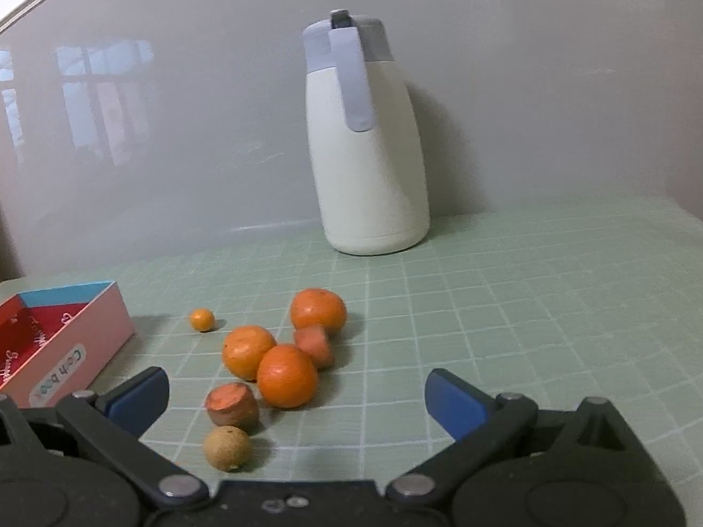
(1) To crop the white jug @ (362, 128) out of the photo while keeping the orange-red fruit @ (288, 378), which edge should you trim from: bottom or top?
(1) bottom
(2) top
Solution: 2
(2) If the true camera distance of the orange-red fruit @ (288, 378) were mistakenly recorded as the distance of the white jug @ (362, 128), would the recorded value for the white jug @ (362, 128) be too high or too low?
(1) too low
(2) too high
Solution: 1
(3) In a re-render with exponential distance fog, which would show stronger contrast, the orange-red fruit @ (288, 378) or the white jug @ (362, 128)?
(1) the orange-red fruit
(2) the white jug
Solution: 1
